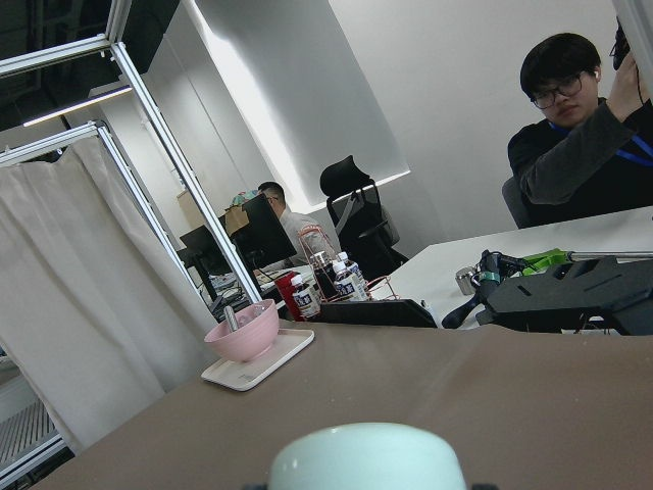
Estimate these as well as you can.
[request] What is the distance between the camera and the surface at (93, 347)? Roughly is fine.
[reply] ~171 centimetres
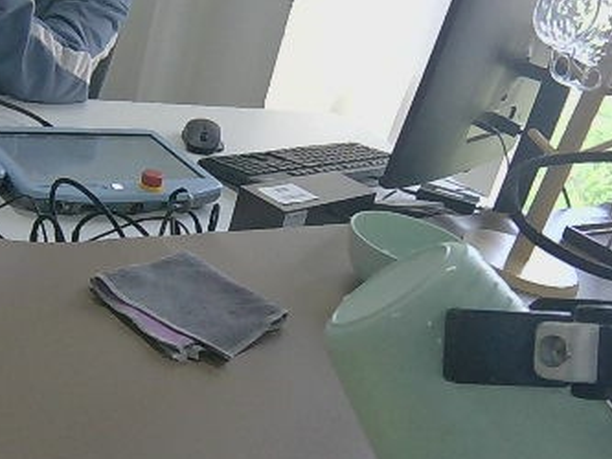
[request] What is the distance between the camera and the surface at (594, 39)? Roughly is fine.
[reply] ~90 centimetres
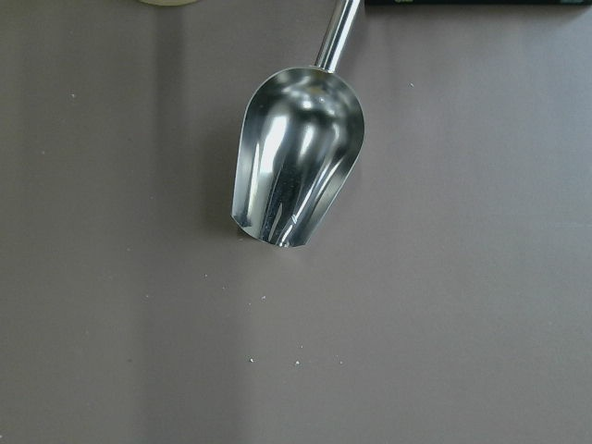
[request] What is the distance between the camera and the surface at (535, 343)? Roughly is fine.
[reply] ~37 centimetres
